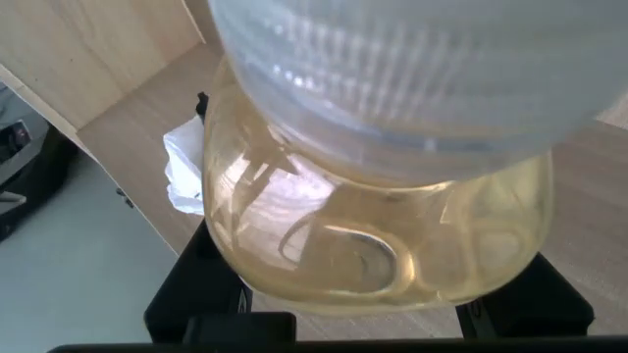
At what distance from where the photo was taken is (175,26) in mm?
666

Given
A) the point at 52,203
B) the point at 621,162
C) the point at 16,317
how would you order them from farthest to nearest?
1. the point at 52,203
2. the point at 16,317
3. the point at 621,162

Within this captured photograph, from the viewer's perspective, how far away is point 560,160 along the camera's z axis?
40.4 centimetres

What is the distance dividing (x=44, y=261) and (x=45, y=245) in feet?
0.27

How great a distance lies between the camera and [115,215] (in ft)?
4.68

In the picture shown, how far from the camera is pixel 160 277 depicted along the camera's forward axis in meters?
1.20

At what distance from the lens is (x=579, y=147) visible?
0.41 m

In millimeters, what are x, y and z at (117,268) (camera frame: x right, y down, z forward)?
(-772, 370, 1260)

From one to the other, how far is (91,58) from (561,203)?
0.78m

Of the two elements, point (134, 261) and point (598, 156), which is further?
point (134, 261)

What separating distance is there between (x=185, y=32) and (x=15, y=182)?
128.3 cm

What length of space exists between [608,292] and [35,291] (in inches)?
67.08

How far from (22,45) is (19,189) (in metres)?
1.24

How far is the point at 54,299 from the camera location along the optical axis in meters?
1.22

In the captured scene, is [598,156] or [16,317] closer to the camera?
[598,156]

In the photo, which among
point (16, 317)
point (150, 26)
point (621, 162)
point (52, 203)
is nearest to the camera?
point (621, 162)

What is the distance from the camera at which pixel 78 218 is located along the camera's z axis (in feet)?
4.75

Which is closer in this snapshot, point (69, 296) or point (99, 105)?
point (99, 105)

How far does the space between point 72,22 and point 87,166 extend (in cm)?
133.5

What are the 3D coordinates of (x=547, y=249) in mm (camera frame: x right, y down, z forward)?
(255, 81, 343)

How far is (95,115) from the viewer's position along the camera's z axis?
64.1 cm

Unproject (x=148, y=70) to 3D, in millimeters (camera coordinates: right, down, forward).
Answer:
(-344, -222, 671)

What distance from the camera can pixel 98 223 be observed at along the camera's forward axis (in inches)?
55.68
